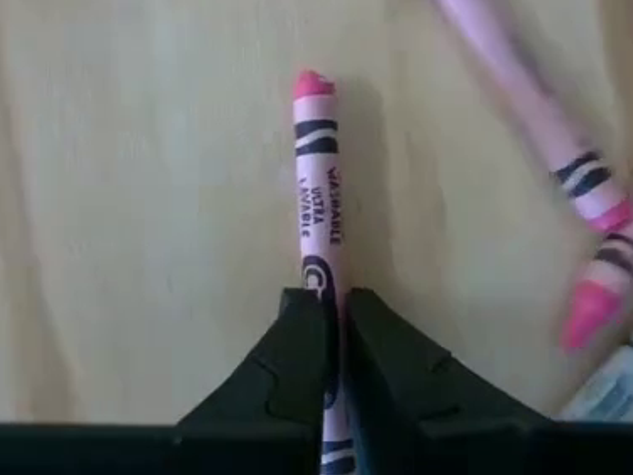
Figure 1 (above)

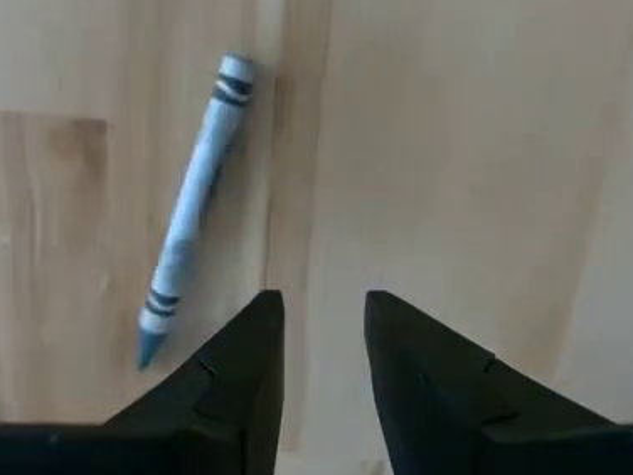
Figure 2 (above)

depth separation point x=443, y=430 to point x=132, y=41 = 7 cm
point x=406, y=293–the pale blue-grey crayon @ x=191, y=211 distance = 6 cm
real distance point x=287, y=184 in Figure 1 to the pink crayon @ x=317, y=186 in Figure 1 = 1 cm
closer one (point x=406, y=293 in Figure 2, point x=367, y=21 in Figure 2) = point x=367, y=21 in Figure 2
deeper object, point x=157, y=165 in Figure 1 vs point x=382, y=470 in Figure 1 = point x=157, y=165 in Figure 1
